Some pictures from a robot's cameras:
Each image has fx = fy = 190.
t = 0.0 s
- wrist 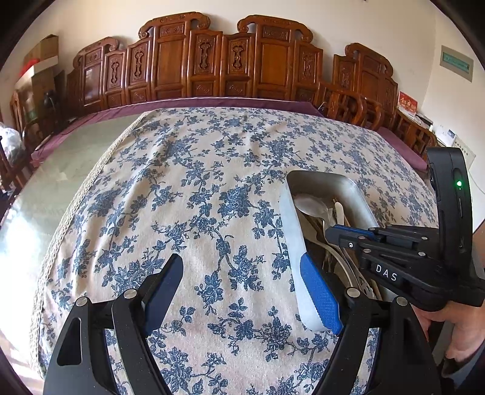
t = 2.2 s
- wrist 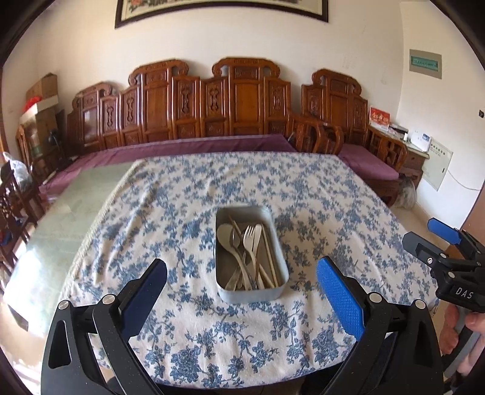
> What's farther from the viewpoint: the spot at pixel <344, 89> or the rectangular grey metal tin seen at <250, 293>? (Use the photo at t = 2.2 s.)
the spot at pixel <344, 89>
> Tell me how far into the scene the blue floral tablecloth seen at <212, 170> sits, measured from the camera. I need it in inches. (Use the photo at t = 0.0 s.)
13.2 inches
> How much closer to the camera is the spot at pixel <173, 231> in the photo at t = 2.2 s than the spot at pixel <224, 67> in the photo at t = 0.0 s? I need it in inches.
21.2 inches
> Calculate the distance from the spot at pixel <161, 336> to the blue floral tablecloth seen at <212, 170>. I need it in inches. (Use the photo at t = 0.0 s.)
10.9 inches
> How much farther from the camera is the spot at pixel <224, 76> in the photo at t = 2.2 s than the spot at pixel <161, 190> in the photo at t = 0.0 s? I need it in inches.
34.5 inches
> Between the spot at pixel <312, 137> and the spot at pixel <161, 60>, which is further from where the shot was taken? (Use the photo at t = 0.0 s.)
the spot at pixel <161, 60>
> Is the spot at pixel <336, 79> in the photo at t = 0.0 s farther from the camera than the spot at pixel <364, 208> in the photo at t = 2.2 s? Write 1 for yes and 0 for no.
1
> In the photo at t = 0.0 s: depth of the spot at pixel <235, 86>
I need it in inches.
41.8 inches
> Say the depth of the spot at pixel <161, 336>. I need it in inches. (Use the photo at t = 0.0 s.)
5.8 inches
